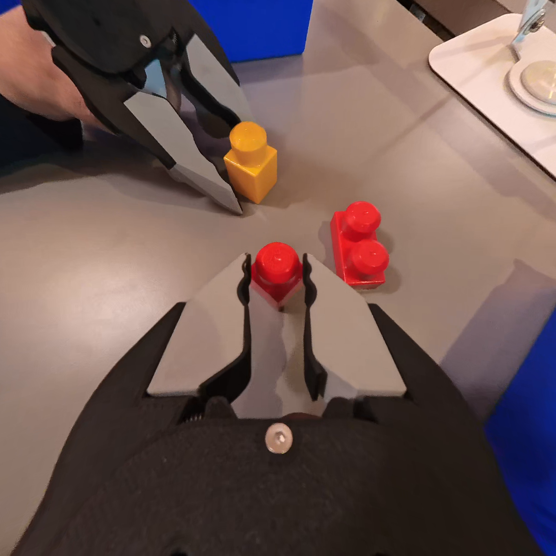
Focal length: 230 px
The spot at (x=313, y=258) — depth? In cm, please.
12.5 centimeters
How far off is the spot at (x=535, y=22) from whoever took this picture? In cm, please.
25.4 centimeters
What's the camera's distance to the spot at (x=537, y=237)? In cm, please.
20.9 centimeters
